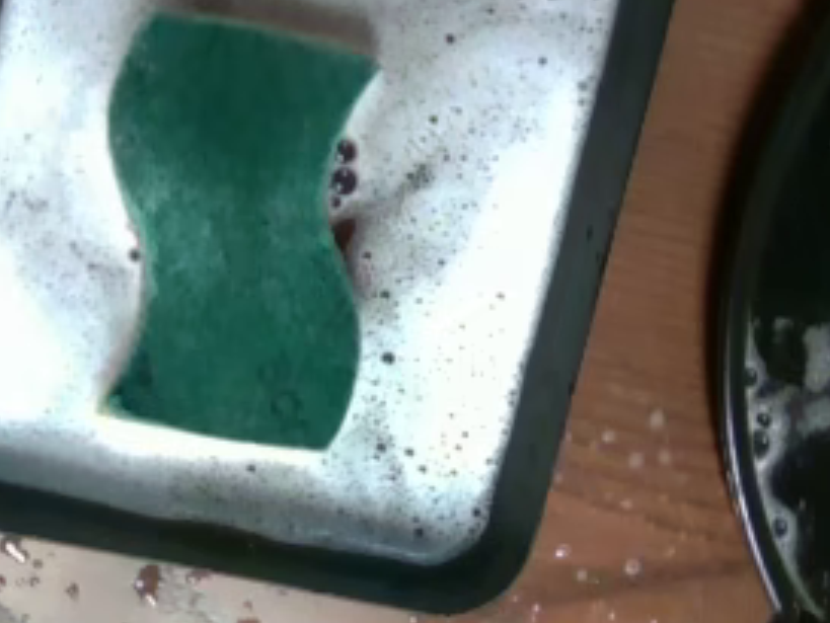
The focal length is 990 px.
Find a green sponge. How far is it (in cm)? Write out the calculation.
Location: (235, 95)
Edges: (221, 437), (246, 24)
Span in the image = √((246 - 221)² + (437 - 24)²) = 414 px
Actual span ≈ 11.4 cm
Depth = focal length × actual span / span in the image = 990 × 11.4 / 414 = 27.3 cm
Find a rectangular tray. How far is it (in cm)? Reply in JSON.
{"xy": [445, 578], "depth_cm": 29.5}
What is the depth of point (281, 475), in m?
0.297
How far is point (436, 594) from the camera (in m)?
0.287
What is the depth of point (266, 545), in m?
0.288
